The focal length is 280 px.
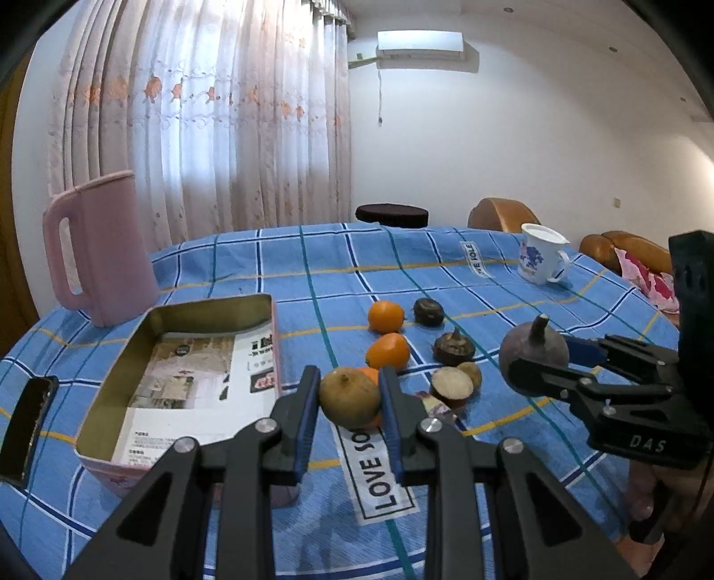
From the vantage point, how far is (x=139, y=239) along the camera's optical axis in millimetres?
312

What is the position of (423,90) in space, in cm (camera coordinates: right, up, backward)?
(69.6, 201.0, -190.4)

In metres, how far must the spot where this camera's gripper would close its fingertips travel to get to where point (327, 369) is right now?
0.117

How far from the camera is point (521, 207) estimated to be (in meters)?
1.311

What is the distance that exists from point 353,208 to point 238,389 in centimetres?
259.7

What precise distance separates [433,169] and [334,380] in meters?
2.640

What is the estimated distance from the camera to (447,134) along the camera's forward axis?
6.740 ft

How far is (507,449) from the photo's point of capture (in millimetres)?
62

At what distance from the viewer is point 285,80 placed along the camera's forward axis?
126.3 centimetres

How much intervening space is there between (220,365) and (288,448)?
0.658 ft

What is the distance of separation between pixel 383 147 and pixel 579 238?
223.0cm

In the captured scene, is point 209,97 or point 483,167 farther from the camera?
point 483,167

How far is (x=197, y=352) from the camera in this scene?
253 mm

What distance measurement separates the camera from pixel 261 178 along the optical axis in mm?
1375

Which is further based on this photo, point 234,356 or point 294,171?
point 294,171

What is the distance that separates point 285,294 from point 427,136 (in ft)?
8.141

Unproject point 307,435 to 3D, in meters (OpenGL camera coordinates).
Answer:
(-0.014, -0.043, -0.082)

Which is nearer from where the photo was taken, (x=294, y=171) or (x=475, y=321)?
(x=475, y=321)

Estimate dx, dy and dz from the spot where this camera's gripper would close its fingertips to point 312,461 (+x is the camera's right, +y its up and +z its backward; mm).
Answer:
(-25, -69, -30)

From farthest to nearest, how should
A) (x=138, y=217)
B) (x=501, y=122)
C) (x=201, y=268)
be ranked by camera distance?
(x=501, y=122) → (x=201, y=268) → (x=138, y=217)

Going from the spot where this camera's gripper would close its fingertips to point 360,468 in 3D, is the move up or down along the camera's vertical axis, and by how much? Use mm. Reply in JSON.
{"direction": "down", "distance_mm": 71}

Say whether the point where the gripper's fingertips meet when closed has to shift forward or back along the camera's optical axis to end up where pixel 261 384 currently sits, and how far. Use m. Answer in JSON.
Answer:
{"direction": "forward", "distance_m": 0.089}

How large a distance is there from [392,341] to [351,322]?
88 mm

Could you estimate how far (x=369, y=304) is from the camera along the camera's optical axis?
0.350 meters

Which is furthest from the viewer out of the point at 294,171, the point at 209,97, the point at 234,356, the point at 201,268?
the point at 294,171

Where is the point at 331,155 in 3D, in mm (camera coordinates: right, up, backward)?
(-151, 1252, -2039)

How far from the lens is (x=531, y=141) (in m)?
1.797
